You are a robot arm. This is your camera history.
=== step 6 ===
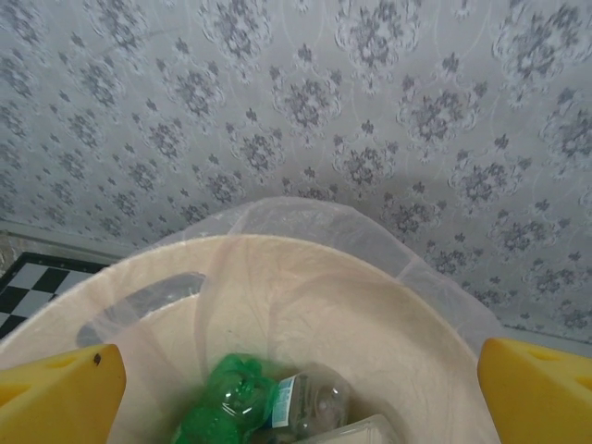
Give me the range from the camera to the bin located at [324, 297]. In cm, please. 24.5
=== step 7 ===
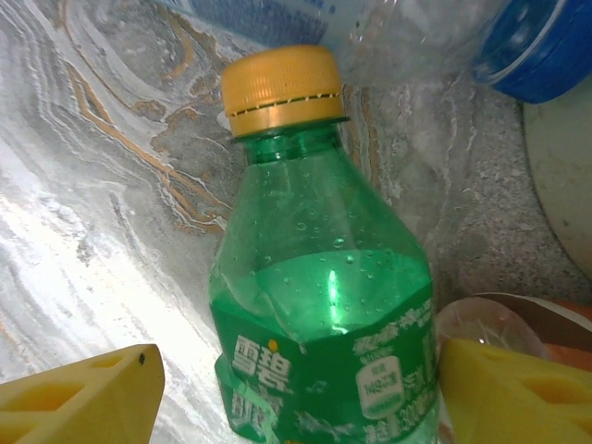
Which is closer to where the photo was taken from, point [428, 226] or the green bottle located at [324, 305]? green bottle located at [324, 305]
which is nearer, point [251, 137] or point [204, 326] point [251, 137]
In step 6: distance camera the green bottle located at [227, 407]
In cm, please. 29.8
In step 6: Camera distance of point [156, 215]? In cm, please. 54.1
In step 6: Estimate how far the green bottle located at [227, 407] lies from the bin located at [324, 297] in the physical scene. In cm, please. 13.9
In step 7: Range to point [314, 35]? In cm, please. 8.4
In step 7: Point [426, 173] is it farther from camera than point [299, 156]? yes
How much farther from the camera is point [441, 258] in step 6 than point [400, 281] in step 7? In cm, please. 35.6
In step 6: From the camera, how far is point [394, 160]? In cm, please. 35.6
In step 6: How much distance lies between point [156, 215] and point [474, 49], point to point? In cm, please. 45.5
